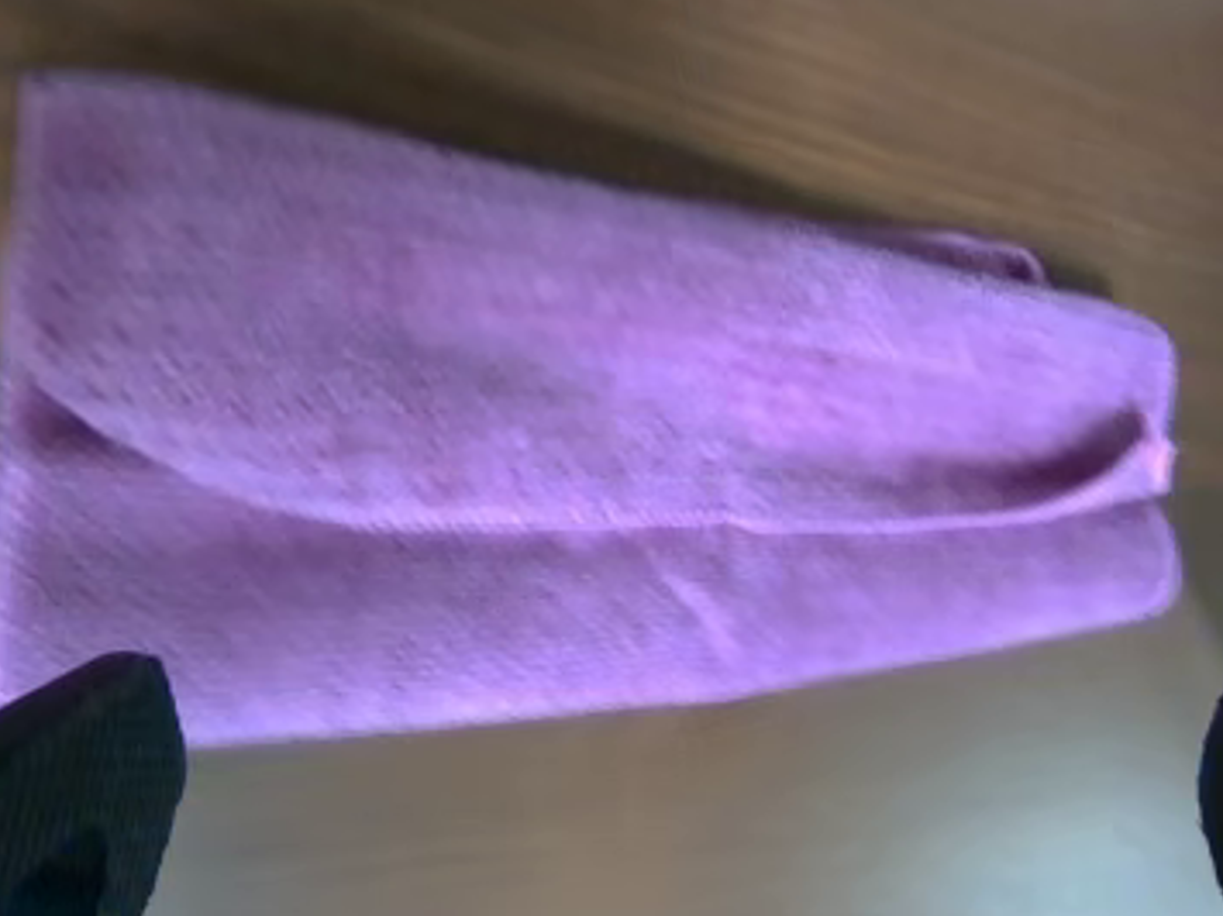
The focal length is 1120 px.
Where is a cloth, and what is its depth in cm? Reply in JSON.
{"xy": [484, 439], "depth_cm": 20.4}
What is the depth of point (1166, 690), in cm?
36.9
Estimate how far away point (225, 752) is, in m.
0.207
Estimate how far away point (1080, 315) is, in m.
0.304
